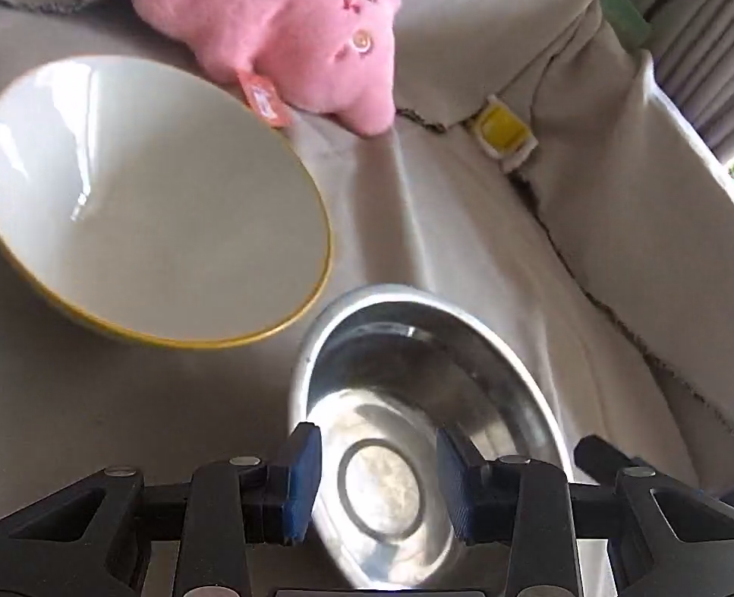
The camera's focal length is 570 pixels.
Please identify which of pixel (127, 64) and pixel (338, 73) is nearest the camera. Pixel (127, 64).
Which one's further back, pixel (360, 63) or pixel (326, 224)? Pixel (360, 63).
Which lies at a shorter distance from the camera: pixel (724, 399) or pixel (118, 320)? Pixel (118, 320).
